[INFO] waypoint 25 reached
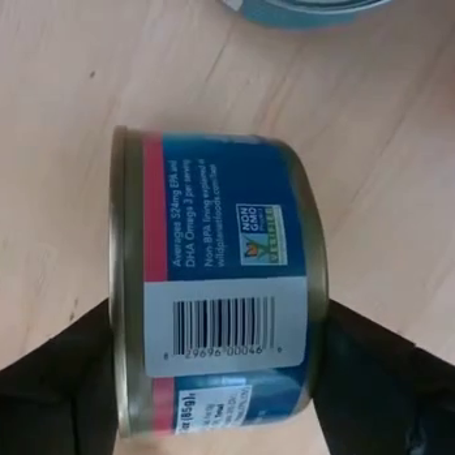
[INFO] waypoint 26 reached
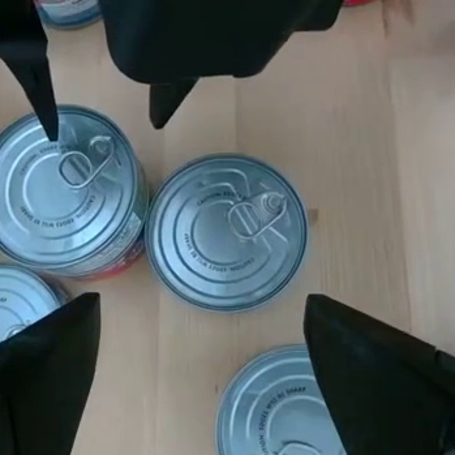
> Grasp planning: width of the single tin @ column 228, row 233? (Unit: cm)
8.4 cm
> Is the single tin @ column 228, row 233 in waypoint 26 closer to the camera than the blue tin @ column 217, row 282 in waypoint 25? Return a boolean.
false
